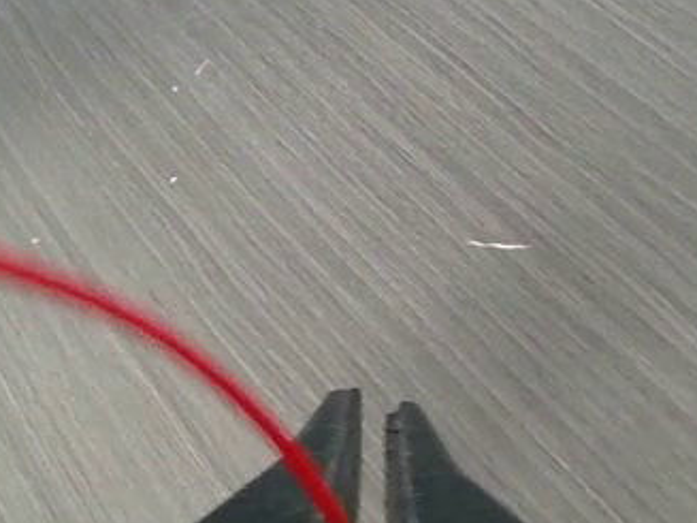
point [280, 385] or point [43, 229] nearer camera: point [280, 385]
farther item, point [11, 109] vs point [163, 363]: point [11, 109]
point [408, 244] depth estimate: 35cm
